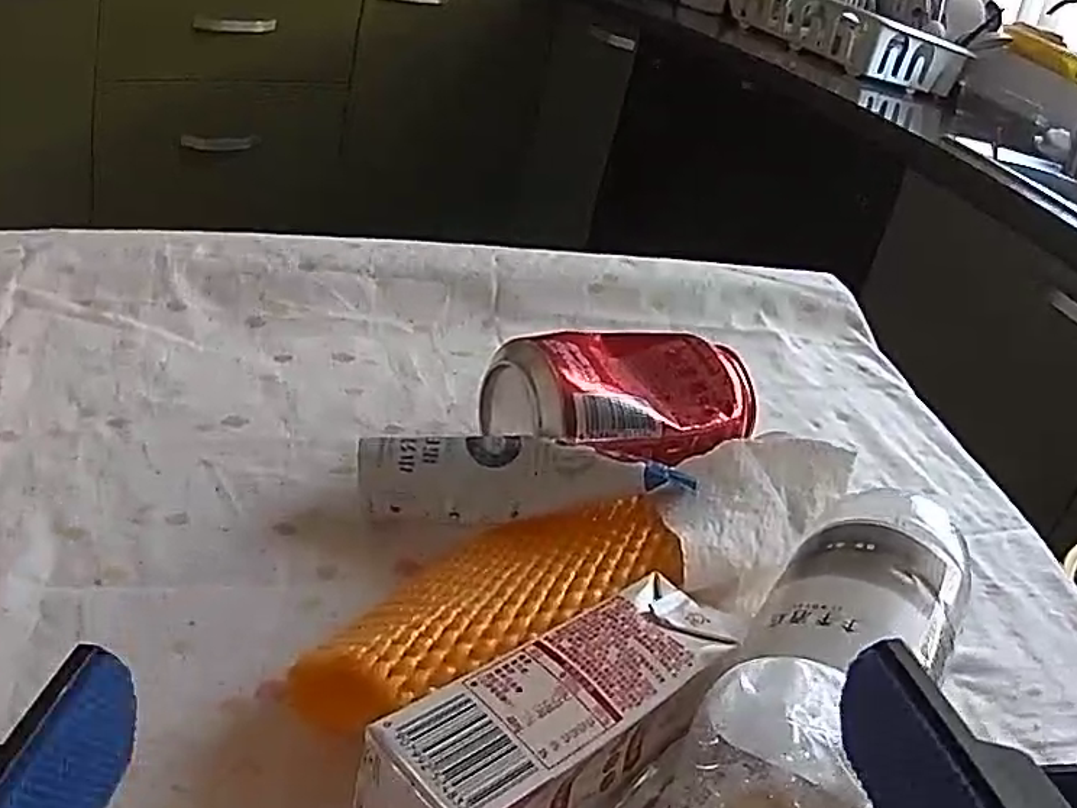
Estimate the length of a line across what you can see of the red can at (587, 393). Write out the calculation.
Physical size ≈ 11.9 cm
Edge pixels: (481, 390), (755, 400)
Apparent size = √((755 − 481)² + (400 − 390)²) = 274 px
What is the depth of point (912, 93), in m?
1.35
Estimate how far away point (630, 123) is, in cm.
147.6
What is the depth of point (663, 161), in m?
1.42
